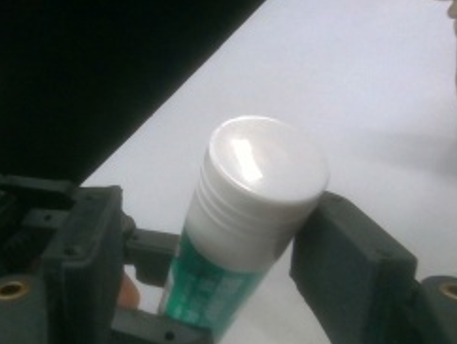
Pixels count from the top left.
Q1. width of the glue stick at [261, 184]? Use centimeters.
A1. That'd be about 2.2 centimeters.

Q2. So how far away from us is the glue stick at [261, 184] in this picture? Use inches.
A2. Depth: 3.1 inches.

